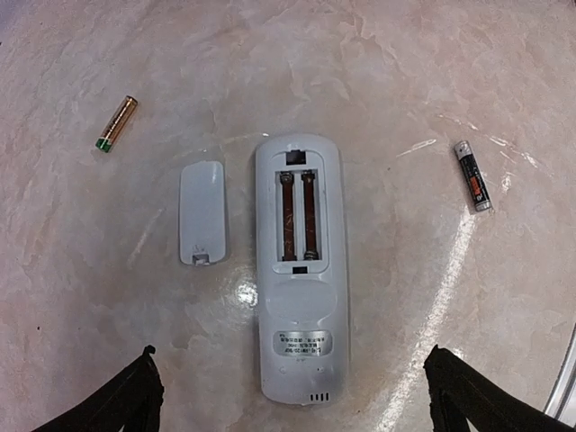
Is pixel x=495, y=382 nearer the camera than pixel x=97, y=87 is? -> yes
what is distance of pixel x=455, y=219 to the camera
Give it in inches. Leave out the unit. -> 7
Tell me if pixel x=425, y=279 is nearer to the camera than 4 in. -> no
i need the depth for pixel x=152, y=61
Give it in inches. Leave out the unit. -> 8
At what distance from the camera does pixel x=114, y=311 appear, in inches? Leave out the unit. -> 7
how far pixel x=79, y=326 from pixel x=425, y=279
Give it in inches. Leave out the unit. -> 9
